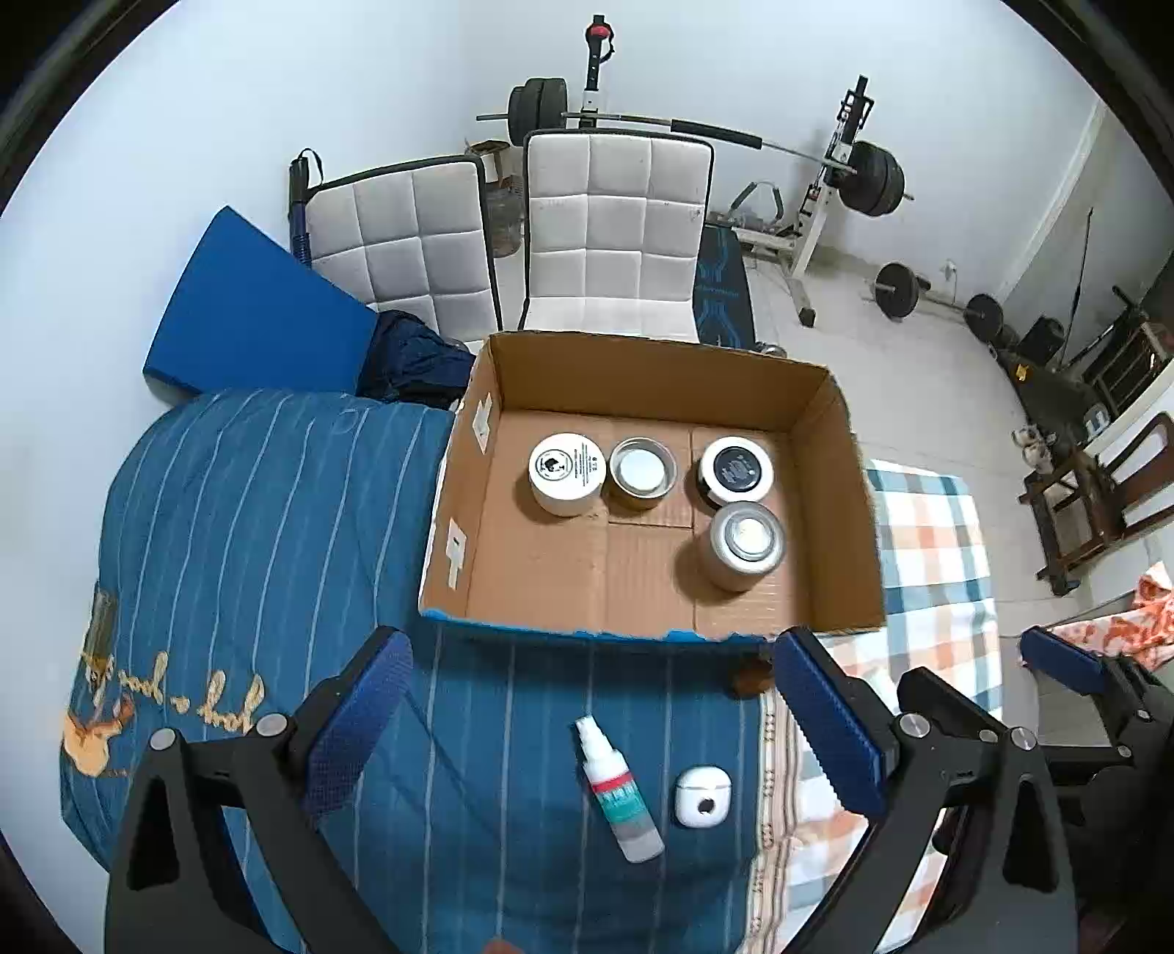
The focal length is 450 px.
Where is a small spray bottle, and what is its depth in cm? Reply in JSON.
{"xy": [620, 792], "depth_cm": 28.9}
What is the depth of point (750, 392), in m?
0.412
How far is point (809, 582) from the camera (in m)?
0.387
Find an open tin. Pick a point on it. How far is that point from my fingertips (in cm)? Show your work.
Where the fingertips would meet: pixel (588, 616), depth: about 13.1 cm
Open tin: pixel (642, 472), depth: about 40.9 cm
Ahead = object depth - fingertip depth = 40.9 - 13.1 = 27.8 cm
Right of the fingertips: about 4.8 cm
Down from the fingertips: about -5.9 cm
Distance = sqrt(ahead^2 + right^2 + down^2) = sqrt(27.8^2 + 4.8^2 + (-5.9)^2) = 28.8 cm
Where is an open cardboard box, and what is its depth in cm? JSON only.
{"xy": [858, 514], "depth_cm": 32.3}
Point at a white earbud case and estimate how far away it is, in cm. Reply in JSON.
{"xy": [700, 795], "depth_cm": 29.3}
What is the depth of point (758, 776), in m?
0.313
